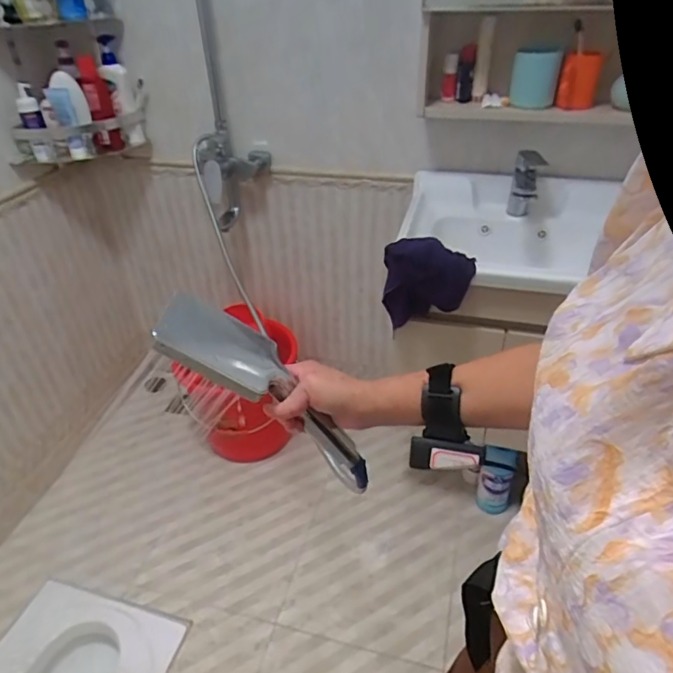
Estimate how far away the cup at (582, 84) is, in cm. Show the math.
Endpoints: (586, 51), (572, 110)
True size ≈ 11.5 cm
Size in the image = sqrt((586 - 572)^2 + (110 - 51)^2) = 61 px
Focal length ≈ 510 px
Distance = focal length * true size / size in the image = 510 * 11.5 / 61 = 96.1 cm
